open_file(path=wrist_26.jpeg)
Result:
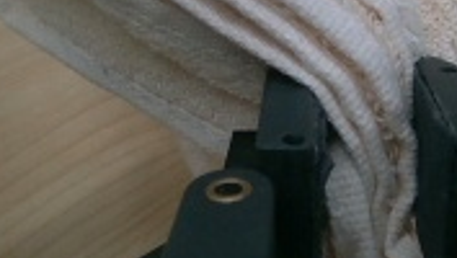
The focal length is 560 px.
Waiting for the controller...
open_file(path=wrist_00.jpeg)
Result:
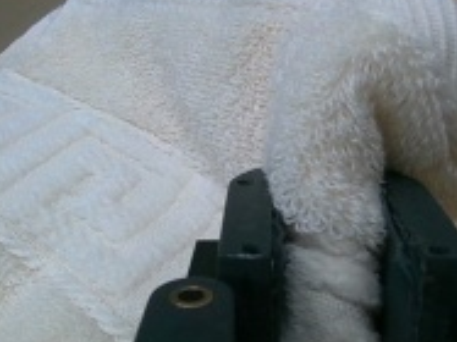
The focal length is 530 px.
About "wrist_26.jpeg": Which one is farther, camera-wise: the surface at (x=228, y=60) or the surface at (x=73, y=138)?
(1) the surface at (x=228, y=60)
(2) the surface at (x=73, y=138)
2
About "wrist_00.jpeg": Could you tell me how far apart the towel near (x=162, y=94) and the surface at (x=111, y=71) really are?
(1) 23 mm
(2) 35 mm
1
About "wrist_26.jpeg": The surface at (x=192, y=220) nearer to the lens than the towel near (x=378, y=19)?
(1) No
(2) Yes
2
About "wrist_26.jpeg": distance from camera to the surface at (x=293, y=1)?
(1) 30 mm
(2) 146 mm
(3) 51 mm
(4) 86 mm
4
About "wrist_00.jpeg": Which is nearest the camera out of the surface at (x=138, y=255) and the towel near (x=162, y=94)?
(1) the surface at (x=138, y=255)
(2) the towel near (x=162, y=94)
1
